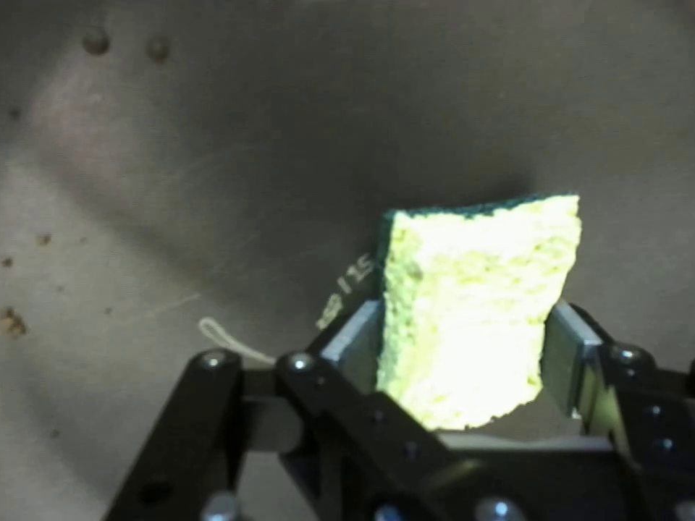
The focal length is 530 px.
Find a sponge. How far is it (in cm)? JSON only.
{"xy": [476, 289], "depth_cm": 13.8}
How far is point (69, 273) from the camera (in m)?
0.14
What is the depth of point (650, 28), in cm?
13.7
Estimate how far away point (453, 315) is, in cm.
13.9
